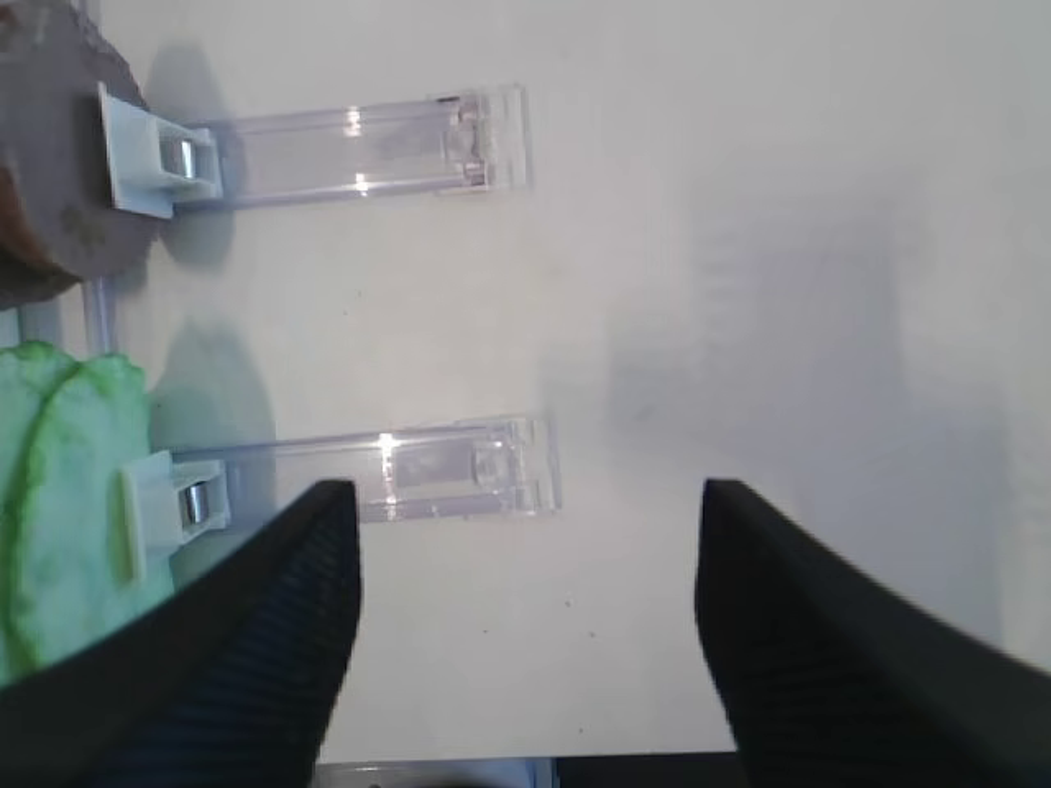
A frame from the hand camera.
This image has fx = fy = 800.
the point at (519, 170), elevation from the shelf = 0 mm.
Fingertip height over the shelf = 183 mm.
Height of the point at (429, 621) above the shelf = 0 mm.
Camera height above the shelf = 303 mm.
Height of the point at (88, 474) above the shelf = 72 mm.
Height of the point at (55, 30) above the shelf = 61 mm.
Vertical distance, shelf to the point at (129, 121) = 40 mm.
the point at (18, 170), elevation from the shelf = 85 mm.
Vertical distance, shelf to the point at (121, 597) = 62 mm.
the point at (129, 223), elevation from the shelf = 34 mm.
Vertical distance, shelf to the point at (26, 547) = 106 mm.
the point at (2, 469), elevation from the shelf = 102 mm.
